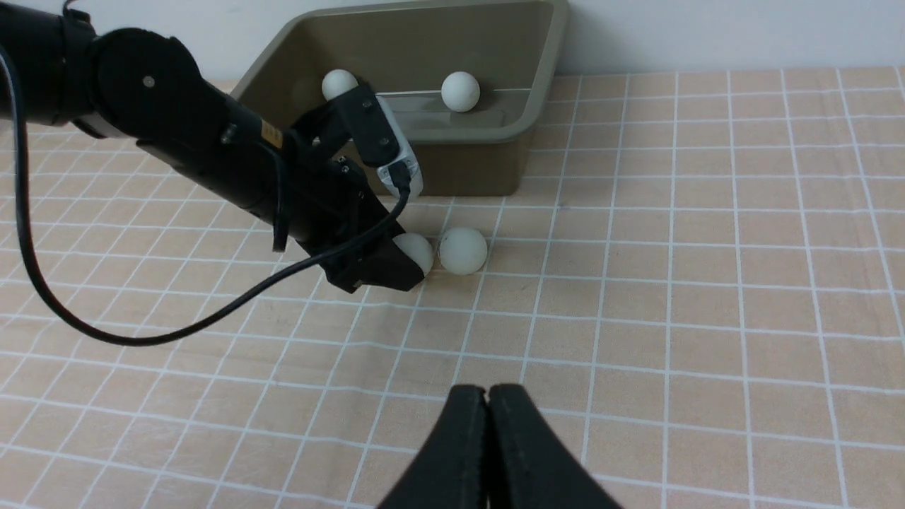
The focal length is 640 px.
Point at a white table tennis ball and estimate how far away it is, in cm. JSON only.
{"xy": [460, 92], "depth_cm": 65.4}
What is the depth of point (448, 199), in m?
0.593
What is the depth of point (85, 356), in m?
0.551
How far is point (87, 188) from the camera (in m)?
0.733
